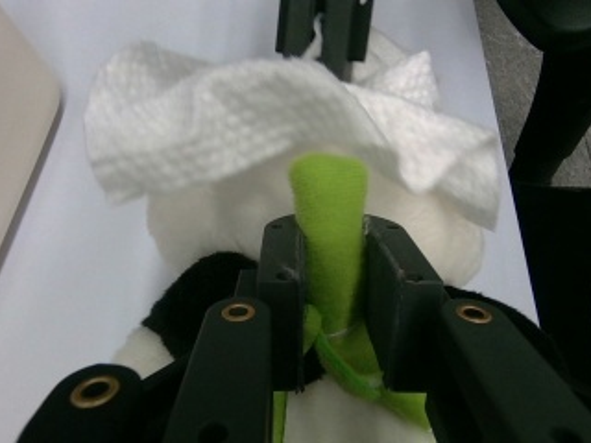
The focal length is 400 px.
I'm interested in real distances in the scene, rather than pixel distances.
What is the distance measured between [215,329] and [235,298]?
1.0 centimetres

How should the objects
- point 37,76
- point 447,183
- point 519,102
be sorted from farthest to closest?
point 519,102, point 37,76, point 447,183

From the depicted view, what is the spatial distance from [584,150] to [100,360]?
46.15 inches

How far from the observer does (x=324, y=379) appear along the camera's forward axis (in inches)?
3.70

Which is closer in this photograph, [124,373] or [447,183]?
[124,373]

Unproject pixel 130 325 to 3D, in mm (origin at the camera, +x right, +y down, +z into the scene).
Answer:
(-92, 58, 223)

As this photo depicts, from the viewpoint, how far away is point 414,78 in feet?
0.439

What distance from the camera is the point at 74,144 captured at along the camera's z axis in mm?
270

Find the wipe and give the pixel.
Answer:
(274, 119)

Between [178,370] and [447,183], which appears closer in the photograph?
[178,370]

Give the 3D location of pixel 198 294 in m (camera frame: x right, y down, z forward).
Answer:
(-0.028, 0.021, 0.117)

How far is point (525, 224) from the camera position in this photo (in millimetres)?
371

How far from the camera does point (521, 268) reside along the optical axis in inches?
8.74

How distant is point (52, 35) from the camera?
1.011 ft

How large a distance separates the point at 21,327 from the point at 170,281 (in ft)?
0.287

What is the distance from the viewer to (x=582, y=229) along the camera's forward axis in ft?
1.098

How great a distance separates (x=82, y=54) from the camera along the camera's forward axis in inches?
11.79

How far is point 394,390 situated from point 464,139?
0.260 ft
